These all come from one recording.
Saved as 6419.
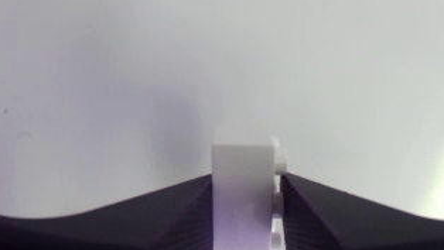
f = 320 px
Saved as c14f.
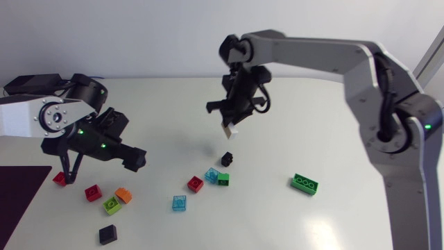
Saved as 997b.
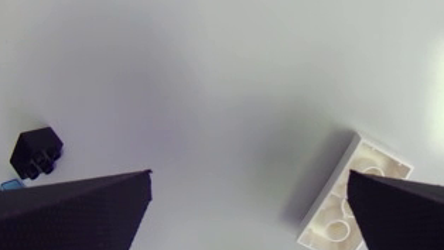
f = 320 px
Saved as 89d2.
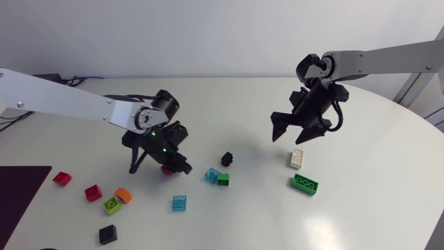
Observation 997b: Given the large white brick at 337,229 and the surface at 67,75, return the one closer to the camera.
the large white brick at 337,229
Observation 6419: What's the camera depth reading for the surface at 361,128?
19.1 centimetres
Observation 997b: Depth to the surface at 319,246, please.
15.4 centimetres
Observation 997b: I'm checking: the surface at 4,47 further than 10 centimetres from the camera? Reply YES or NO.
YES
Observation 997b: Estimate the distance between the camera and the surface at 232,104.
17.8 centimetres
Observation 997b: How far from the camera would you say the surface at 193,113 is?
18.6 centimetres
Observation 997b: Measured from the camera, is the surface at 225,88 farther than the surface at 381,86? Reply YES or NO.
YES
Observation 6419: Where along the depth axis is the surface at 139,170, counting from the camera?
22.7 centimetres
